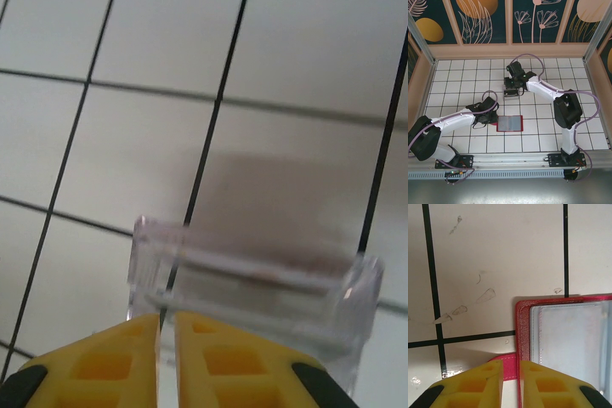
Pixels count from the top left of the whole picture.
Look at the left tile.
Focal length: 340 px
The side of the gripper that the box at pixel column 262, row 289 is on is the right.
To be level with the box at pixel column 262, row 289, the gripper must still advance 8.6 cm.
